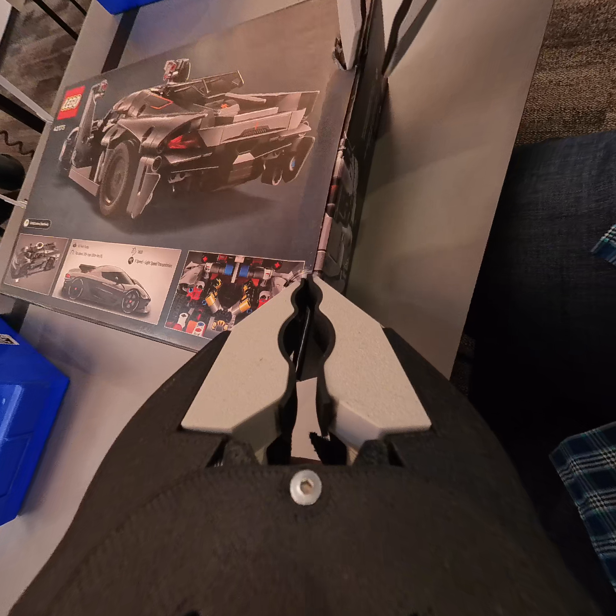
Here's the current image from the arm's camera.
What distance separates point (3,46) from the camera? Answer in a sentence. Point (3,46) has a depth from the camera of 294.5 cm.
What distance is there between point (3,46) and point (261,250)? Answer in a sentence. The Euclidean distance from point (3,46) to point (261,250) measures 531.1 cm.
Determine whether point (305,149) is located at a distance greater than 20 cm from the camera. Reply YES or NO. NO
